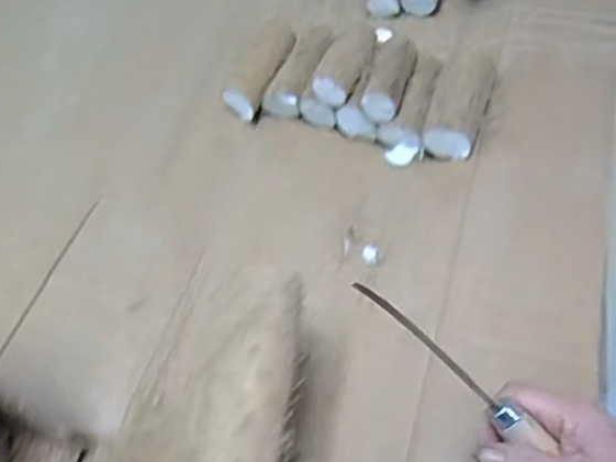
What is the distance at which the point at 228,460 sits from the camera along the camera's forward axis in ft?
1.141

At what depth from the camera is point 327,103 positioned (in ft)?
2.215

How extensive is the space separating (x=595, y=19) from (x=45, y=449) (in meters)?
0.696

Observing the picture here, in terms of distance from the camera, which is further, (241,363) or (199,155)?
(199,155)

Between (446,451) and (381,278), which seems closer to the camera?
(446,451)

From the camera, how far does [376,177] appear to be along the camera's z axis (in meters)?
0.672

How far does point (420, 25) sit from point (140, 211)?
0.402m

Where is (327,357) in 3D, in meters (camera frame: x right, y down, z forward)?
(0.017, 0.110, 0.556)

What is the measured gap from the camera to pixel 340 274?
60.1cm

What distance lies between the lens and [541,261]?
0.556 meters

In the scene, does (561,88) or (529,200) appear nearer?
(529,200)

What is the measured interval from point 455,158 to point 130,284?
340mm

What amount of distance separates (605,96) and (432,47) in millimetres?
207

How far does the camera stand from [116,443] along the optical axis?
1.768ft

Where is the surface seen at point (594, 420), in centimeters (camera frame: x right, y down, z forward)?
(16.1, 10.7, 34.9)

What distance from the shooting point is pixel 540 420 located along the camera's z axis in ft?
1.197

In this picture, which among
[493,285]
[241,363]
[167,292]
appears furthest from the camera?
[167,292]

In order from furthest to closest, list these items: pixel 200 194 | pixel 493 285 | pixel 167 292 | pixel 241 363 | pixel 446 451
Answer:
1. pixel 200 194
2. pixel 167 292
3. pixel 493 285
4. pixel 446 451
5. pixel 241 363

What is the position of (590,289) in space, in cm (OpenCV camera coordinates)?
(23.9, 4.9, 53.2)

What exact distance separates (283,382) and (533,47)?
19.66 inches

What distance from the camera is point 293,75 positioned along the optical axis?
2.347 feet

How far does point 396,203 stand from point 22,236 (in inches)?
15.02

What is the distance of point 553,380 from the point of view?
488 millimetres
